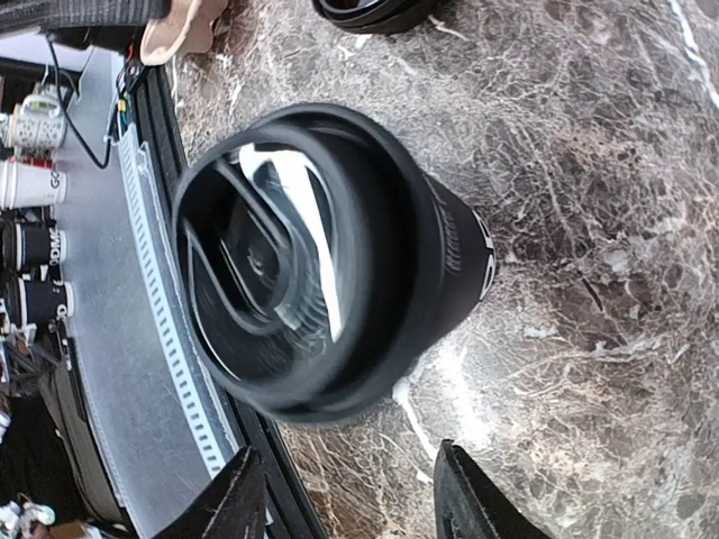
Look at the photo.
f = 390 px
**Question:** What's the depth to pixel column 148, row 305?
**Answer:** 36.9 centimeters

**Question:** Does pixel column 664, row 233 appear closer to the camera than pixel column 309, row 386 in this picture?
**Answer:** no

**Question:** I'd like to know the distance between pixel column 308, row 376 and pixel column 251, row 240.
**Answer:** 3.7 centimeters

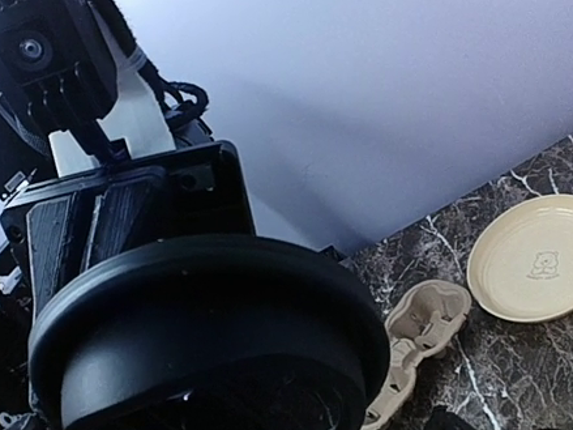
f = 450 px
**Question:** What's the depth to pixel column 509, row 174?
**Answer:** 66.8 centimeters

**Question:** Does pixel column 437, row 80 appear closer to the camera than pixel column 88, row 153 in this picture?
**Answer:** no

**Question:** I'd like to know the distance between pixel column 88, row 153 and pixel column 414, row 267.
**Answer:** 57.9 centimeters

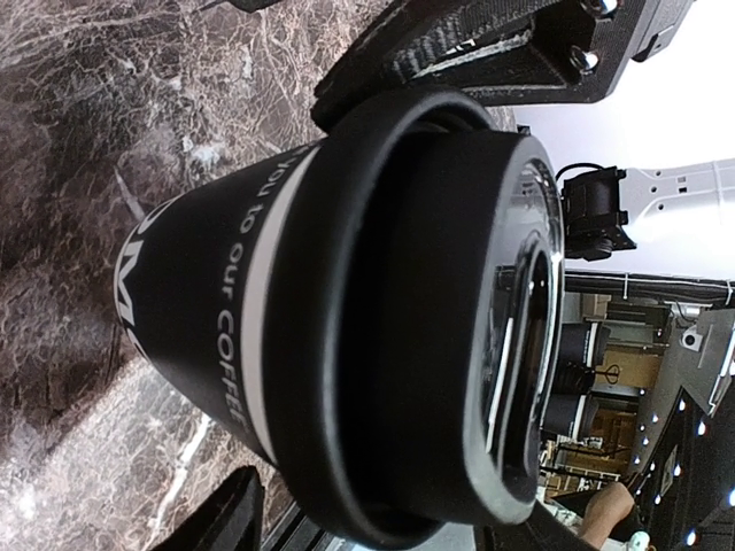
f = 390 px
**Question:** What's the depth to pixel column 551, row 432?
**Answer:** 61.4 centimeters

**Question:** Does pixel column 69, row 352 appear closer to the camera than pixel column 183, row 436 in this picture?
**Answer:** yes

**Question:** I'd like to know the distance between pixel column 47, row 424 and pixel column 276, row 131.
**Answer:** 15.1 centimeters

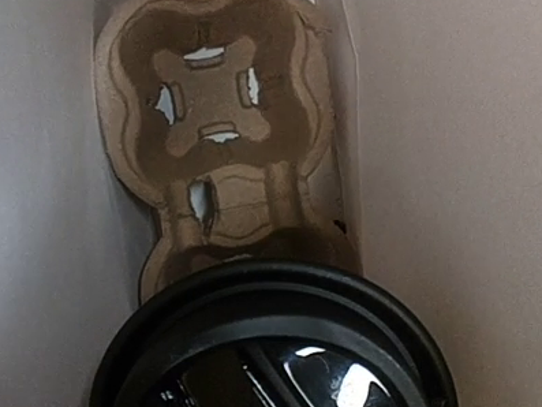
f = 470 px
**Question:** What's the depth to pixel column 231, row 398?
**Answer:** 8.8 centimeters

**Question:** I'd like to know the distance between pixel column 284, row 368 and pixel column 417, row 395.
**Answer:** 2.8 centimeters

